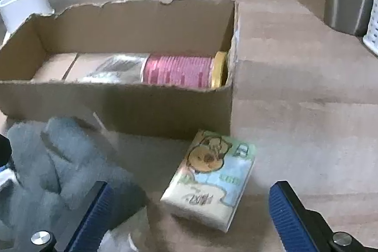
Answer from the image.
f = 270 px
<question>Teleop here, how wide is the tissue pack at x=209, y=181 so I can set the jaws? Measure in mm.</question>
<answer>Around 47 millimeters across.</answer>
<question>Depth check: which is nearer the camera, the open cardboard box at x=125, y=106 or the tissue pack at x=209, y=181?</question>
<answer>I'd say the tissue pack.</answer>
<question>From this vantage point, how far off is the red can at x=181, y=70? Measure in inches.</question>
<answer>7.7 inches or so.</answer>
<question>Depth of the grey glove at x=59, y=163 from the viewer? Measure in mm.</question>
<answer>The depth is 179 millimeters.</answer>
